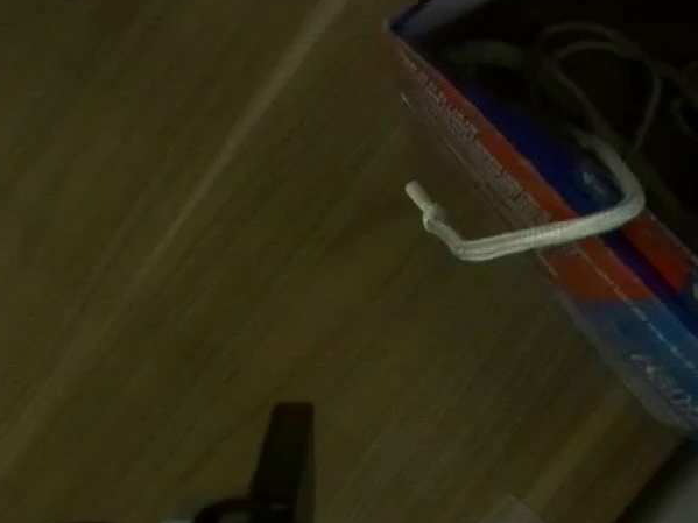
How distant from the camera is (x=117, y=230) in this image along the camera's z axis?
19.37 inches

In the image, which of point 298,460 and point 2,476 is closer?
point 298,460

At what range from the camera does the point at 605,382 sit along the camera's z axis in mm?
497

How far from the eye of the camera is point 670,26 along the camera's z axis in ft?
1.538

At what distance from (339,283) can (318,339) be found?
35 mm

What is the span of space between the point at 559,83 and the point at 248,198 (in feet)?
0.601

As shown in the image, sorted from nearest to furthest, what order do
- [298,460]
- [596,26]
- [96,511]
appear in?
[298,460], [596,26], [96,511]

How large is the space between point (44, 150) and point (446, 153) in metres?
0.224

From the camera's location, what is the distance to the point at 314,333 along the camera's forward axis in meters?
0.495

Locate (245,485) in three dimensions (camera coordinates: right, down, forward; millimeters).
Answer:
(-62, 134, 505)

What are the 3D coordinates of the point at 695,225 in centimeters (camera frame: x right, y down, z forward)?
(19.7, -2.0, 48.1)

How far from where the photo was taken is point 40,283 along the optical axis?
1.632ft

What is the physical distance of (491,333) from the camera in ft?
1.620

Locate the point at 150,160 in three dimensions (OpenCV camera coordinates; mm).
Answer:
(-110, -56, 487)

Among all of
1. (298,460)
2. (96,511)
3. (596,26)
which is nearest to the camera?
(298,460)

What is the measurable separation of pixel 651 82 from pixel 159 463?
35.7 cm

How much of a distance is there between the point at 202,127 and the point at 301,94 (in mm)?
58

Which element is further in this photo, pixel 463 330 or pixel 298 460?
pixel 463 330

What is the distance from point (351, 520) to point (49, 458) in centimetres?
18.3

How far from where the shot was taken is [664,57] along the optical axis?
18.53 inches

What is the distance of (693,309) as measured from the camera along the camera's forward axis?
0.293 metres

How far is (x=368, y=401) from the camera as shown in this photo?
499 mm

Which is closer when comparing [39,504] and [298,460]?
[298,460]
